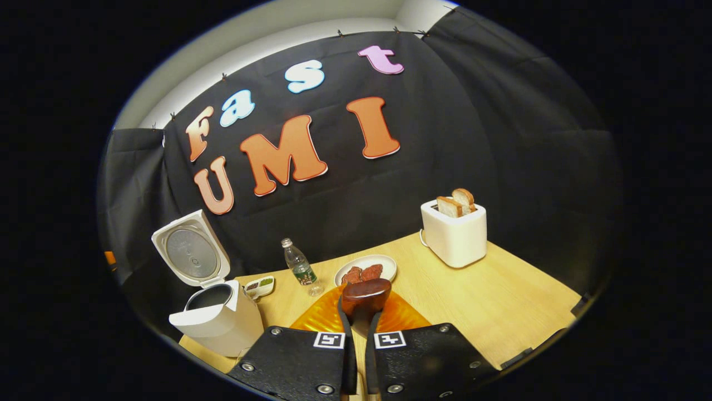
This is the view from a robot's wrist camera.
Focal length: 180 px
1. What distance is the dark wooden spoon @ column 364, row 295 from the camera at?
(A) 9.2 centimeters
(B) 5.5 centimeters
(A)
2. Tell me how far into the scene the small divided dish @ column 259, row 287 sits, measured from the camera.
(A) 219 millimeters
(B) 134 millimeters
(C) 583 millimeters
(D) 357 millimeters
(C)
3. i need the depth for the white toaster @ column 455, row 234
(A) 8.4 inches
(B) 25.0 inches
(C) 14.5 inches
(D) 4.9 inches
(C)
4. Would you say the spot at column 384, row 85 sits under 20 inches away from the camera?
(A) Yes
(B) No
(B)
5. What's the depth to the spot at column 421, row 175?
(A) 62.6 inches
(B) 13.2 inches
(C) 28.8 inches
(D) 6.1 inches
(C)
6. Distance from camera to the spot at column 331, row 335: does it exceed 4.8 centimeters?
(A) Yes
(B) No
(A)
